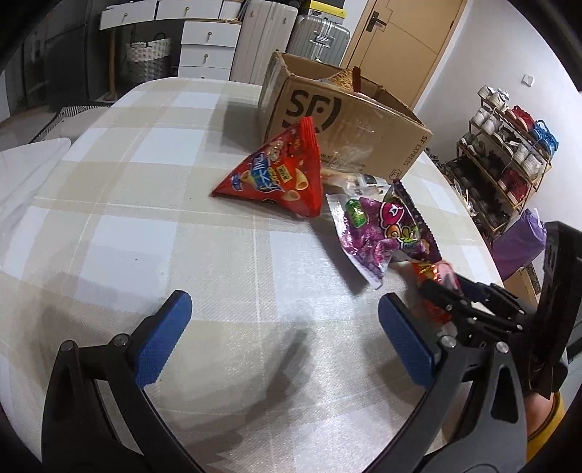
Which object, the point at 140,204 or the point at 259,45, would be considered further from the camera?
the point at 259,45

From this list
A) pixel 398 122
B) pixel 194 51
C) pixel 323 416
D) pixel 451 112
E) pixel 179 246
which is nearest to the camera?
pixel 323 416

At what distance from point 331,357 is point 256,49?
178.3 cm

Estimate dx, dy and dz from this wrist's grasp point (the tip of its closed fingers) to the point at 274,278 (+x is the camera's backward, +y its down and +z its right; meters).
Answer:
(-0.059, 0.009, -0.012)

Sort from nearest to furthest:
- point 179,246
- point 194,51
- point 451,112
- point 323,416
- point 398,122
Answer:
point 323,416 → point 179,246 → point 398,122 → point 194,51 → point 451,112

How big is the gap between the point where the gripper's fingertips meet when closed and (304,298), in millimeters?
63

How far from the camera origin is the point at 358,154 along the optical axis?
0.907ft

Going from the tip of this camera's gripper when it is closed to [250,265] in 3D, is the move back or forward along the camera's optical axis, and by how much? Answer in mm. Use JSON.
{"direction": "forward", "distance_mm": 59}

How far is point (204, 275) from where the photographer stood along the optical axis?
0.171m

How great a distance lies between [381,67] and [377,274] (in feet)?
9.063

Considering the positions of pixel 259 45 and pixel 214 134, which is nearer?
pixel 214 134

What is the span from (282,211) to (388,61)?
9.053 feet

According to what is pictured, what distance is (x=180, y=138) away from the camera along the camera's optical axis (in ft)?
0.889

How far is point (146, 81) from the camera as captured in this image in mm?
1228

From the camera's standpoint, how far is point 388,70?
195.0cm

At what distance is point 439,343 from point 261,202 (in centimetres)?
21.0

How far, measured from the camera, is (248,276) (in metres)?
0.183

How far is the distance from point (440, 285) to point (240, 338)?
193mm

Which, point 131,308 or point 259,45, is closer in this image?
point 131,308

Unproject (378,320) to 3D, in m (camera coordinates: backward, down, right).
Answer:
(-0.191, 0.090, 0.087)

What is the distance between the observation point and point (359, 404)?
0.135 meters

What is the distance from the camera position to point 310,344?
0.529ft

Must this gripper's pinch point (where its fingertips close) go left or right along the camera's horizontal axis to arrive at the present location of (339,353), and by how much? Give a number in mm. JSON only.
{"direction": "right", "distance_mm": 43}

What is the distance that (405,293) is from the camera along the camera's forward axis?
0.216 meters

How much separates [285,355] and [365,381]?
77 millimetres

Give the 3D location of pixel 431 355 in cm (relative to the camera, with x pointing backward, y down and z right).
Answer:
(-6.0, 4.7, 5.3)

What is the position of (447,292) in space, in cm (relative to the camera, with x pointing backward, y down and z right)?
(-17.2, 6.3, 15.7)
